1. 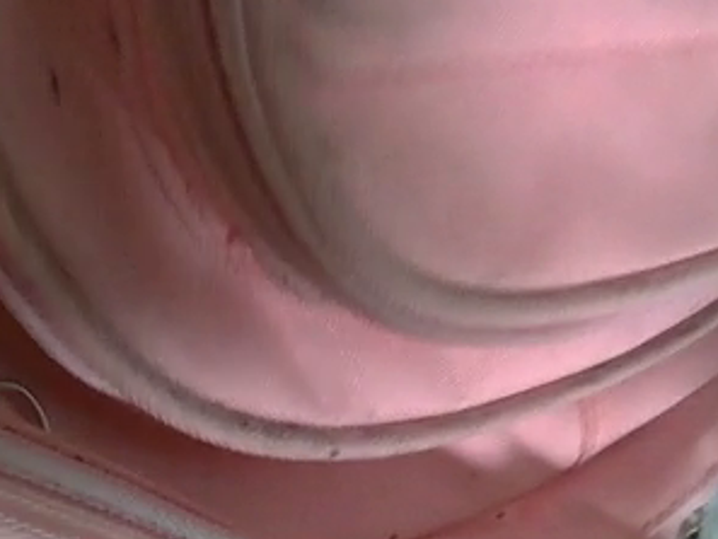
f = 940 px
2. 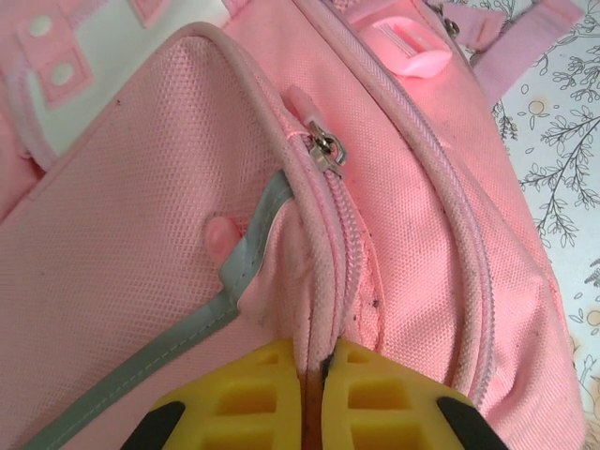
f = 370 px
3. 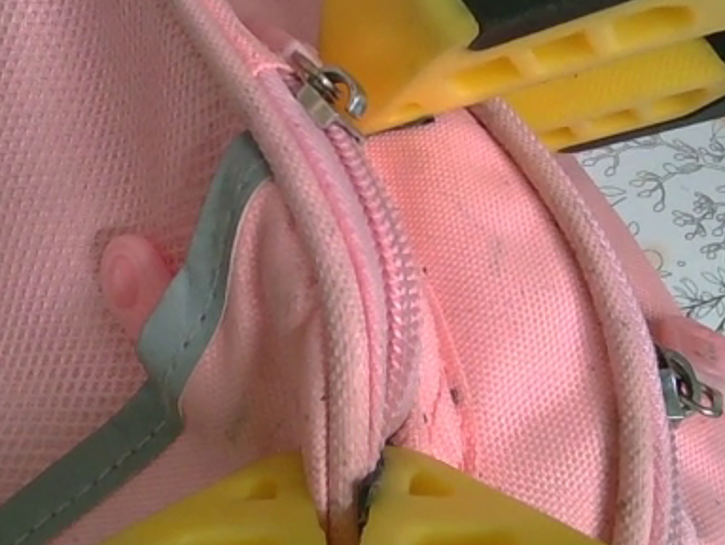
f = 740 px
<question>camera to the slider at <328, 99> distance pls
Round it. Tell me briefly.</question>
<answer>The slider at <328, 99> sits about 10 cm away.</answer>
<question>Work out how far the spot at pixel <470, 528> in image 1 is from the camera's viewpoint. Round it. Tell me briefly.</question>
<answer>Around 16 cm.</answer>
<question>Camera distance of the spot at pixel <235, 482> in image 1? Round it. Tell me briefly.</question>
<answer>Roughly 13 cm.</answer>
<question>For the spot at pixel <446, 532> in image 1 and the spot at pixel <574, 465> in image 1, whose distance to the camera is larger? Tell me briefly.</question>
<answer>Probably the spot at pixel <574, 465> in image 1.</answer>
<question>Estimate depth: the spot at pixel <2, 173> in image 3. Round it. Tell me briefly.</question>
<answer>Roughly 13 cm.</answer>
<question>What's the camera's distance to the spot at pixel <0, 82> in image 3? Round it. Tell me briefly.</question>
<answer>About 13 cm.</answer>
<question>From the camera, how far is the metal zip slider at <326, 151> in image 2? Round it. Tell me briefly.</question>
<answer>10 cm or so.</answer>
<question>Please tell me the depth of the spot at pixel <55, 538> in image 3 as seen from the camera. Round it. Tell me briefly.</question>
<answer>About 12 cm.</answer>
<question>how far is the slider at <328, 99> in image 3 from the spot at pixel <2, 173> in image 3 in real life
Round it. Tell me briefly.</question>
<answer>Straight line: 7 cm.</answer>
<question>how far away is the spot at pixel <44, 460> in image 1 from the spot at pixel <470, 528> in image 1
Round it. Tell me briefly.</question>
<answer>Close to 9 cm.</answer>
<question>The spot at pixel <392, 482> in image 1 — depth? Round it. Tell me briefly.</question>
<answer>Depth: 15 cm.</answer>
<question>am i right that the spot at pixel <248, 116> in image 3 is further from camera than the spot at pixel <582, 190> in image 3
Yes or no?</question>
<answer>no</answer>
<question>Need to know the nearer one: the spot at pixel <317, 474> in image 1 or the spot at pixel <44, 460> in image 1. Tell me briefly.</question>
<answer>The spot at pixel <44, 460> in image 1 sits closer.</answer>
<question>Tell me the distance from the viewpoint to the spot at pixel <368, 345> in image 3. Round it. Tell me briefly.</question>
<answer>8 cm, roughly.</answer>
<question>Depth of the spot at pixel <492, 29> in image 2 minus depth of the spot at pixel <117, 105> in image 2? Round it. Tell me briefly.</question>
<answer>Close to 9 cm.</answer>
